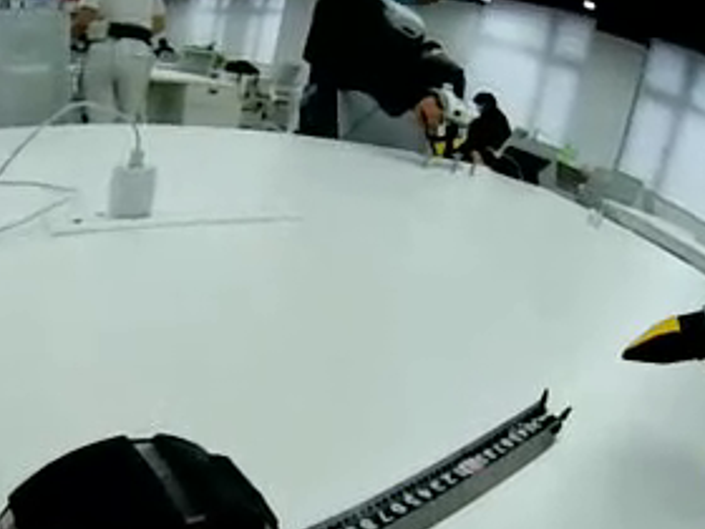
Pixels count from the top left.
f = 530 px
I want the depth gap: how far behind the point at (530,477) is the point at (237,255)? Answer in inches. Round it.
8
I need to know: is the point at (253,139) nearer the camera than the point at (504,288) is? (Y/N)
N
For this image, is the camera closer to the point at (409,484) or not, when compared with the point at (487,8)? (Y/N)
Y
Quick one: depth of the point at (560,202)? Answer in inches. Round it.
66
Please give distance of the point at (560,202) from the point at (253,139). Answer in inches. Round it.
41
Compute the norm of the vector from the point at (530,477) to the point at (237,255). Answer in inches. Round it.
13
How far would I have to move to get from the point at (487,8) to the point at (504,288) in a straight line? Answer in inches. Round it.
255
